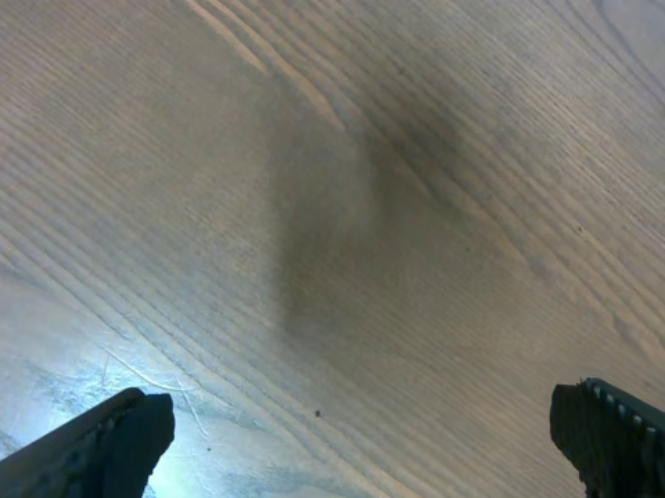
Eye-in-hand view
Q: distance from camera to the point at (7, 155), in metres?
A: Estimated at 0.259 m.
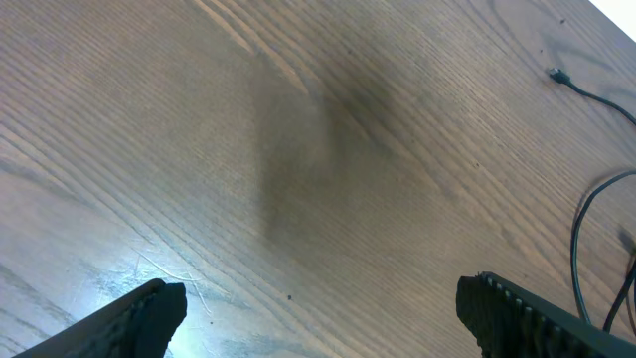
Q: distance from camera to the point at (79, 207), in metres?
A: Estimated at 0.240 m.
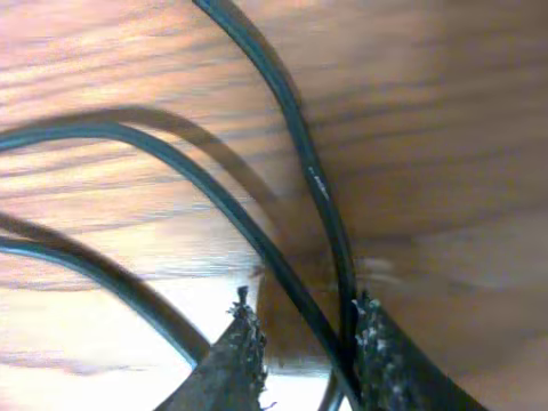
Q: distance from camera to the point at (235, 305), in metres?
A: Estimated at 0.105 m.
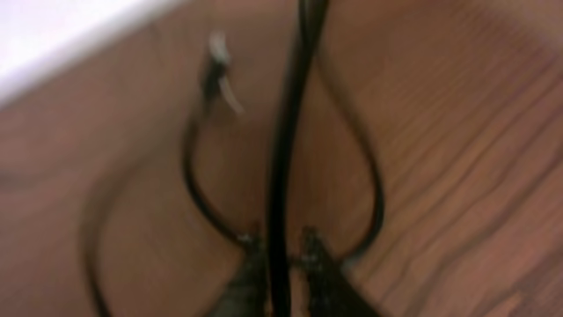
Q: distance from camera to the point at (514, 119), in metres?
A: Estimated at 0.190 m.
